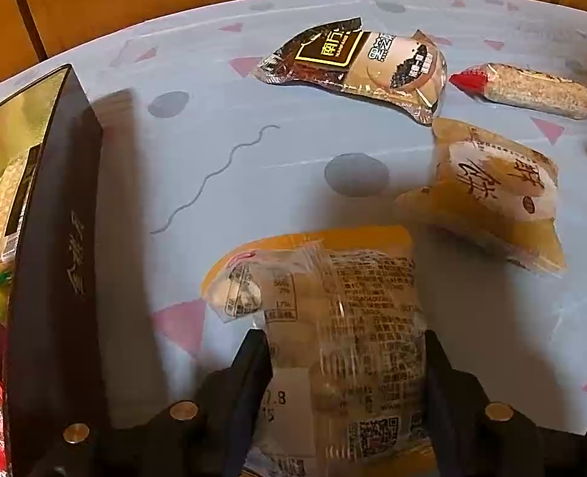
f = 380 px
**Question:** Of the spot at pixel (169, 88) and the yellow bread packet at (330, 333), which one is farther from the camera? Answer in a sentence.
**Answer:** Of the yellow bread packet at (330, 333) and the spot at pixel (169, 88), the one with the larger depth is the spot at pixel (169, 88).

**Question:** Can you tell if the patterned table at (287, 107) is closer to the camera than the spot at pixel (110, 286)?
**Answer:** No.

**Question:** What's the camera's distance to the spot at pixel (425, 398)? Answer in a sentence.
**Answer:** Measured from the camera, the spot at pixel (425, 398) is 9.1 centimeters away.

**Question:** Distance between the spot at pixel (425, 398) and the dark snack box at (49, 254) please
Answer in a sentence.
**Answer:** Measured point to point, the spot at pixel (425, 398) and the dark snack box at (49, 254) are 13.3 centimeters apart.

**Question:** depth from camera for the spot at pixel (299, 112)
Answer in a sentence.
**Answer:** Looking through the camera, the spot at pixel (299, 112) is about 21.2 centimeters away.

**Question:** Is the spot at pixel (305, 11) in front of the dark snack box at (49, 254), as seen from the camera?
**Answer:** No.

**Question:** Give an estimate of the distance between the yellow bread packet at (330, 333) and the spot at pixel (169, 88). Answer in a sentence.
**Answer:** The distance from the yellow bread packet at (330, 333) to the spot at pixel (169, 88) is 22.9 centimeters.

